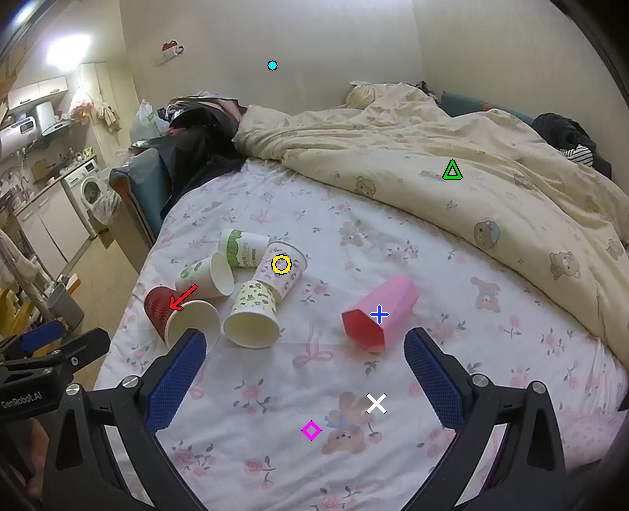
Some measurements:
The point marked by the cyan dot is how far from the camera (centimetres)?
Looking through the camera, the point marked by the cyan dot is about 117.1 cm away.
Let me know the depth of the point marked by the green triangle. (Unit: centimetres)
Seen from the camera, the point marked by the green triangle lies at a depth of 46.2 cm.
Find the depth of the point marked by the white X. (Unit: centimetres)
The point marked by the white X lies at roughly 22.4 cm from the camera.
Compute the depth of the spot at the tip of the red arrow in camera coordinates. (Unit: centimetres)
The distance between the lens and the spot at the tip of the red arrow is 26.5 cm.
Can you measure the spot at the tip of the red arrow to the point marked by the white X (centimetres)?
Measured in 3D, the distance from the spot at the tip of the red arrow to the point marked by the white X is 26.7 cm.
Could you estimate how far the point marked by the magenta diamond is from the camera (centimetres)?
From the lens, the point marked by the magenta diamond is about 21.0 cm away.
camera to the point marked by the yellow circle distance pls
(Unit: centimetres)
The depth of the point marked by the yellow circle is 33.8 cm.
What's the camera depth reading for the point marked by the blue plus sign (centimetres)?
In camera coordinates, the point marked by the blue plus sign has a depth of 25.2 cm.
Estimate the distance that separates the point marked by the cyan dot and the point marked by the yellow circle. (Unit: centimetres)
The point marked by the yellow circle lies at a distance from the point marked by the cyan dot of about 152.5 cm.
